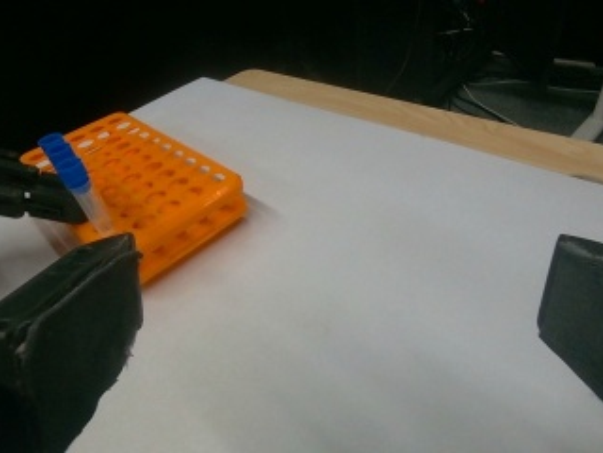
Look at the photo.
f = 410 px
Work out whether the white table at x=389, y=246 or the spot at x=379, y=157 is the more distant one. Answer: the spot at x=379, y=157
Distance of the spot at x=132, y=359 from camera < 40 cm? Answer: yes
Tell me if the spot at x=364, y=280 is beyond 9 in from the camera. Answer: yes
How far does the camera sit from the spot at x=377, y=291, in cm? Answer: about 28.7 cm
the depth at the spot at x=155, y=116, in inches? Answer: about 22.5 in
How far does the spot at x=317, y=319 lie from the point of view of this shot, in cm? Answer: about 27.6 cm
